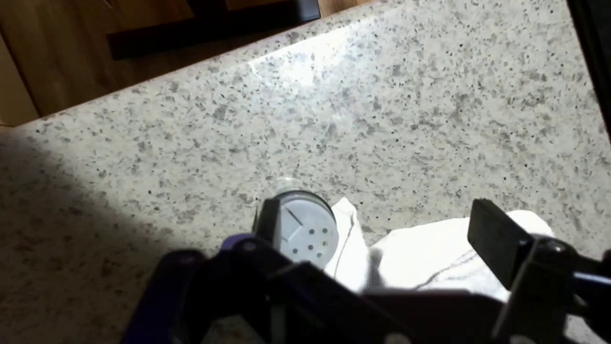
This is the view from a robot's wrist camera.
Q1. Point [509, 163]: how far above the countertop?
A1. 0 mm

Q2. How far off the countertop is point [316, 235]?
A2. 31 mm

